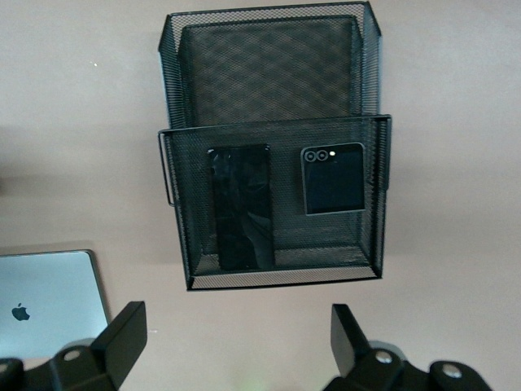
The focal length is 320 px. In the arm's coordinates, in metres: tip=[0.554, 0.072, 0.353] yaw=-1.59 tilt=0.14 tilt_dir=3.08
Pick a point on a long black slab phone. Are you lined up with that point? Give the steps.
Long black slab phone: at (241, 208)
Where the gripper would land: (252, 201)
Error right in the picture ≈ -0.014 m
Error up in the picture ≈ -0.008 m
Picture right, in the arm's axes = (cos(yaw), sin(yaw)) = (cos(-1.59), sin(-1.59)) = (-0.019, -1.000)
Picture up, in the arm's axes = (-sin(yaw), cos(yaw)) = (1.000, -0.019)
Move = error right × picture right + error up × picture up = -0.014 × (-0.019, -1.000) + (-0.008) × (1.000, -0.019) = (-0.008, 0.014) m
New position = tip + move = (0.554, 0.072) + (-0.008, 0.014) = (0.546, 0.086) m
Length of the move = √((-0.008)² + 0.014²) = 0.016 m
Lined up (within 0.02 m)? 0.016 < 0.02, so yes
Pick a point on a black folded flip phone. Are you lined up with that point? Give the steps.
Black folded flip phone: at (333, 179)
Where the gripper would land: (252, 201)
Error right in the picture ≈ 0.094 m
Error up in the picture ≈ 0.026 m
Picture right, in the arm's axes = (cos(yaw), sin(yaw)) = (cos(-1.59), sin(-1.59)) = (-0.019, -1.000)
Picture up, in the arm's axes = (-sin(yaw), cos(yaw)) = (1.000, -0.019)
Move = error right × picture right + error up × picture up = 0.094 × (-0.019, -1.000) + 0.026 × (1.000, -0.019) = (0.024, -0.094) m
New position = tip + move = (0.554, 0.072) + (0.024, -0.094) = (0.578, -0.022) m
Length of the move = √(0.024² + (-0.094)²) = 0.097 m
Lined up (within 0.02 m)? 0.097 ≥ 0.02, so no
